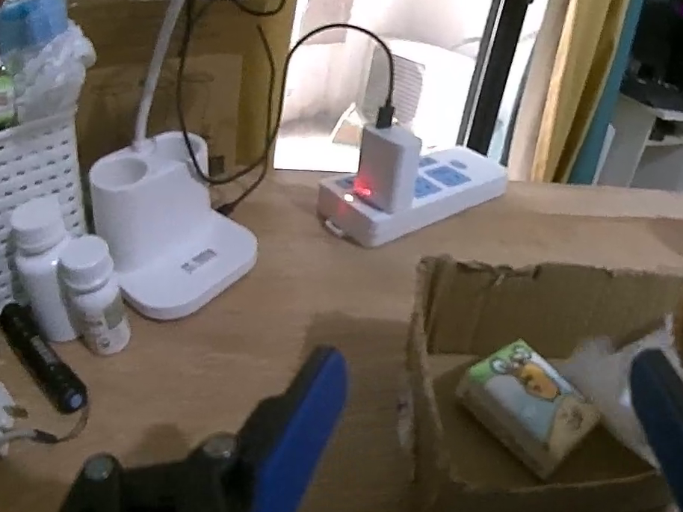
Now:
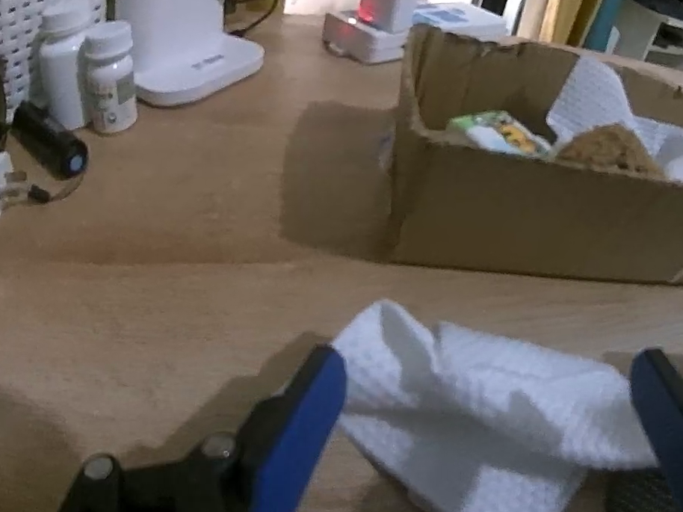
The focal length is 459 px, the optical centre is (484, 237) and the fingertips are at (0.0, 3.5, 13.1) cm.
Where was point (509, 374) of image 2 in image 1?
out of view
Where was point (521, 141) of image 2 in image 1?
[543, 385]
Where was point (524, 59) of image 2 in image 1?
[541, 281]
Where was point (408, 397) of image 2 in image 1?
out of view
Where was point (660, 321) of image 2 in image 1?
out of view
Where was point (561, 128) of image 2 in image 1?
[585, 362]
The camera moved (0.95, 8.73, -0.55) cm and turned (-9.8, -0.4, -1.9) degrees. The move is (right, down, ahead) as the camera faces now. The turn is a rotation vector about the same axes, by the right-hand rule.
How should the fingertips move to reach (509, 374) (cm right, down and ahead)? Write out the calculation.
Same point in image 1: out of view, so can't triangulate
Depth by eye ≈ 12.9 cm
Right of the camera = (x - centre x) × depth / focal length = (509 - 484) × 12.9 / 459 = 0.7 cm
Down from the camera = (y - centre y) × depth / focal length = (374 - 237) × 12.9 / 459 = 3.9 cm
From the fingertips = (right, down, depth) - fingertips = (0.7, 3.9, 12.9) - (0.0, 3.5, 13.1) = (0.7, 0.4, -0.2) cm
Between the fingers? yes
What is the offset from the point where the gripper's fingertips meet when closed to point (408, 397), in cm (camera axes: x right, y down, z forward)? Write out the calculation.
Same point in image 1: out of view, so can't triangulate
Depth by eye ≈ 12.3 cm
Right of the camera ≈ -2.1 cm
Down from the camera ≈ 4.5 cm
From the fingertips = (right, down, depth) - fingertips = (-2.1, 4.5, 12.3) - (0.0, 3.5, 13.1) = (-2.1, 1.0, -0.8) cm
Between the fingers? maybe
